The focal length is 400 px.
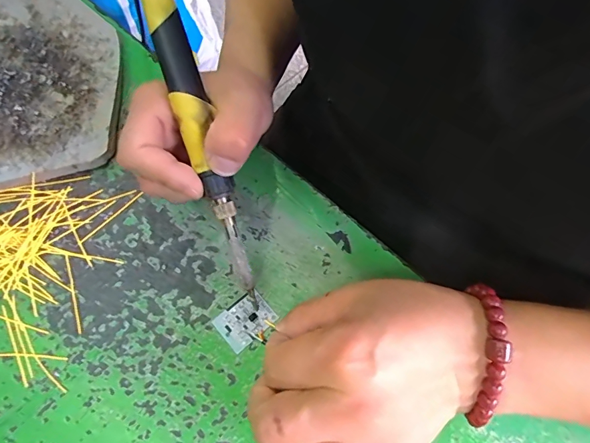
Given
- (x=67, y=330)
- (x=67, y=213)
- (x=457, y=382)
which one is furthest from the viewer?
(x=67, y=213)

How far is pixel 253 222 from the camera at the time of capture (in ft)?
0.87

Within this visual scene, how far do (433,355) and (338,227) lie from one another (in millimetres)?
108

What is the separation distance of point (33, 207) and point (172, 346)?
136 mm

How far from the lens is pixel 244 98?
204 millimetres

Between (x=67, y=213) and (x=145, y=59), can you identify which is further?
(x=145, y=59)

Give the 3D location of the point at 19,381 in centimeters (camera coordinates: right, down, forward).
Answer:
(-15.5, 9.0, 22.3)

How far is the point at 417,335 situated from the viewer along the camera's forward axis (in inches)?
6.97

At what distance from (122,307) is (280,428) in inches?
5.05

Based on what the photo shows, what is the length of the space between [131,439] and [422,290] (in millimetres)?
171

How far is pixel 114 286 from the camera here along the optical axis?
24.7cm

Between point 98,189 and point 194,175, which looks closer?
point 194,175

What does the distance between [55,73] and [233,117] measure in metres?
0.20

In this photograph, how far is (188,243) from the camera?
0.26 meters

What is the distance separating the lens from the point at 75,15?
1.093 feet

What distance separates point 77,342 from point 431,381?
0.20 m

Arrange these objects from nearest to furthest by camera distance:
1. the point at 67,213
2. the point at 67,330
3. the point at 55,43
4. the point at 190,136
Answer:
the point at 190,136
the point at 67,330
the point at 67,213
the point at 55,43

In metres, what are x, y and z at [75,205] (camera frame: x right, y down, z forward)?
(-0.149, -0.011, 0.270)

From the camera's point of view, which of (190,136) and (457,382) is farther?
(190,136)

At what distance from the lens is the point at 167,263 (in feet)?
0.83

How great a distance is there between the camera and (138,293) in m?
0.25

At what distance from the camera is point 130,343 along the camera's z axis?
0.759 ft

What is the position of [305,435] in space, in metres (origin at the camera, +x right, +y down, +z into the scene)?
(0.004, 0.090, 0.168)
